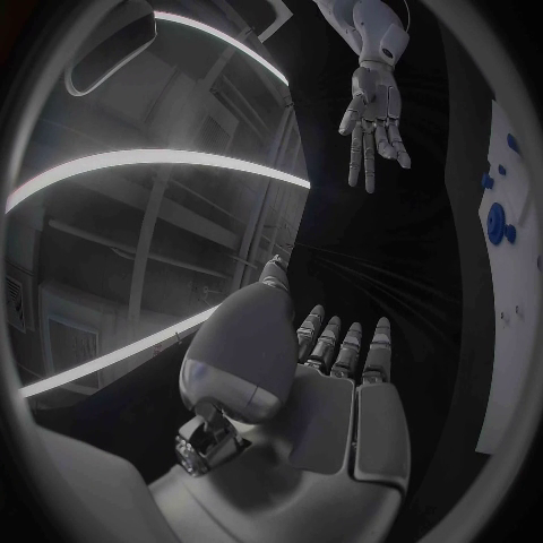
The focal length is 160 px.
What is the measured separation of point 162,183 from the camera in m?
1.571
